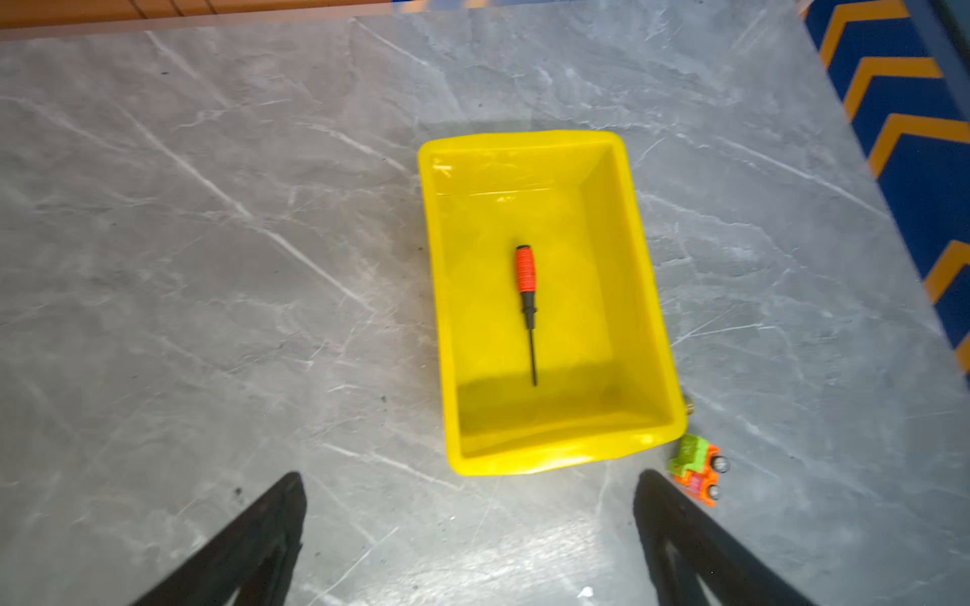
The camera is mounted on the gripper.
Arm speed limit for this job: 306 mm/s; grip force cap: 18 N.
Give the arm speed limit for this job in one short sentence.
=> The arm speed limit is 306 mm/s.
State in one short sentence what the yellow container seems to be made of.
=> The yellow container seems to be made of plastic.
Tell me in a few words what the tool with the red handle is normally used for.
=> turning screws
Tell me how wide the yellow bin @ 546,464 is. Answer in inches. Roughly is fine. Reply in plain English.
=> Around 7 inches across.
Can you estimate how far the screwdriver @ 527,293 is from the yellow bin @ 546,464 in inches? Roughly is fine. Reply in plain English.
=> 6 inches
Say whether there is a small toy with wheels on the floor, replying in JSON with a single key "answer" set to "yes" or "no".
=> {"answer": "yes"}
